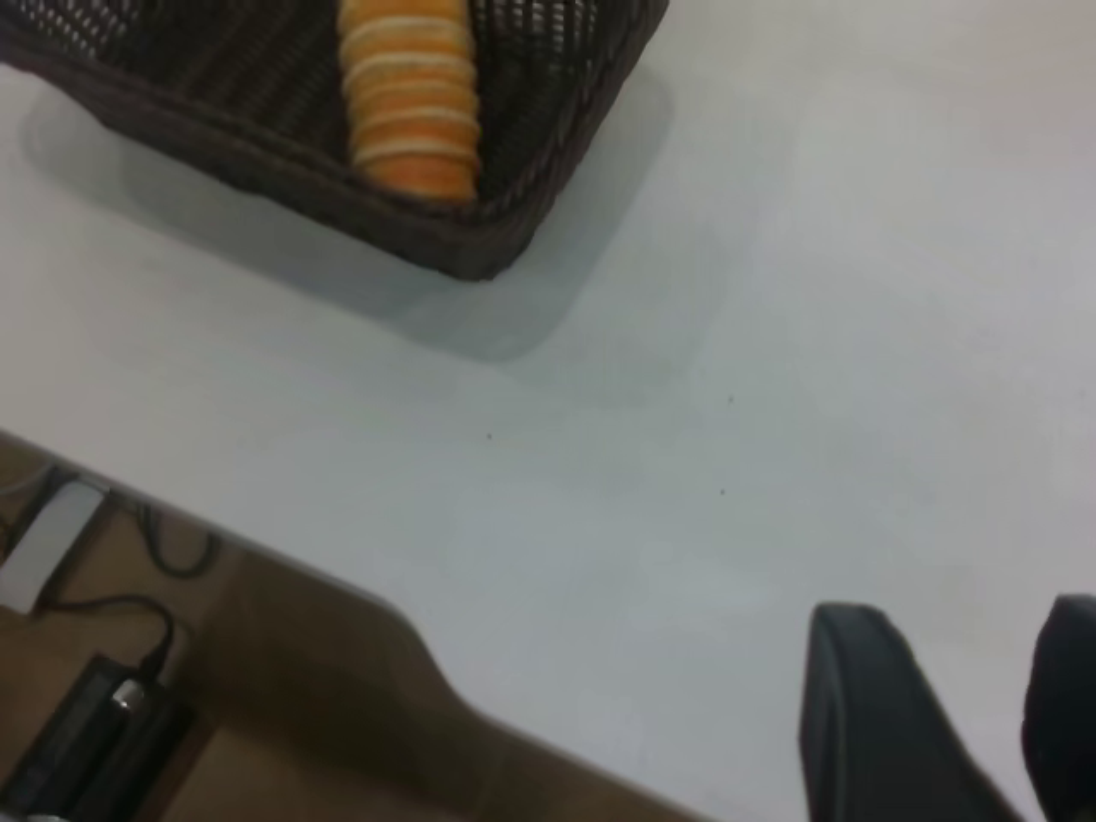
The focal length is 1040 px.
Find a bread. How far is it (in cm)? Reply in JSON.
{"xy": [410, 96], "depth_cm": 47.1}
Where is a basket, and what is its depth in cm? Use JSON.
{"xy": [514, 223], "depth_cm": 40.7}
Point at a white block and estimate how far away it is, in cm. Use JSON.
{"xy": [48, 533], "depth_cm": 137.4}
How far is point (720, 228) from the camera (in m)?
0.510
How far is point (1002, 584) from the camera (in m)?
0.434
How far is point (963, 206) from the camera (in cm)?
51.5
